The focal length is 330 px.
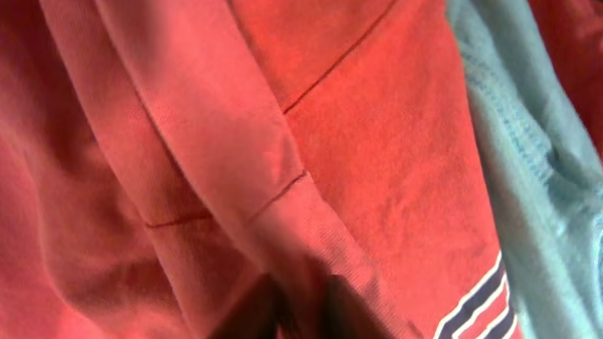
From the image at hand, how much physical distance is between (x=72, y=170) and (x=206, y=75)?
52mm

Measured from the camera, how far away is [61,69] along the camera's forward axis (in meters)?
0.098

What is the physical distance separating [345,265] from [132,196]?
65 millimetres

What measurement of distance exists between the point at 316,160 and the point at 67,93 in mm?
79

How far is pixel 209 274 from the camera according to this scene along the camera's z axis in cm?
9.3

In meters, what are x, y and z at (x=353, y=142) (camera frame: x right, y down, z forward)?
(0.017, -0.009, 0.109)

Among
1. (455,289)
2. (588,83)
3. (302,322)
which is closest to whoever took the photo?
(302,322)

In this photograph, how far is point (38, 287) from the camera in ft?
0.361

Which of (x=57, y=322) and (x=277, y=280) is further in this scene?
(x=57, y=322)

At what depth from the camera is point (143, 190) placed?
9.4 cm

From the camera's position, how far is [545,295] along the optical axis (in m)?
0.109

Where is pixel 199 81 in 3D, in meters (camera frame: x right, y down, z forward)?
(-0.027, -0.023, 0.087)

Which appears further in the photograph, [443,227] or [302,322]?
[443,227]

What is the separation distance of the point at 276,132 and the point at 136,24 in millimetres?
46

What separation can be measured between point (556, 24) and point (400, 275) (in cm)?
12.5

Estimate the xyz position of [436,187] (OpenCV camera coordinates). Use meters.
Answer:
(0.045, 0.006, 0.108)

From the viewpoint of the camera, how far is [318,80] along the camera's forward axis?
4.29 inches

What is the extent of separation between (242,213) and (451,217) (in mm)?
68

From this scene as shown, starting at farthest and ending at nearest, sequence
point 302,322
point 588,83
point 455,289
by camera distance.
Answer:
point 588,83 > point 455,289 > point 302,322

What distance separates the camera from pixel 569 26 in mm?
134

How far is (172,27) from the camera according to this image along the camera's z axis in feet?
0.282

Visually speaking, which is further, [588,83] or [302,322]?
[588,83]

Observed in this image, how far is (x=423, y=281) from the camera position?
10.3 centimetres
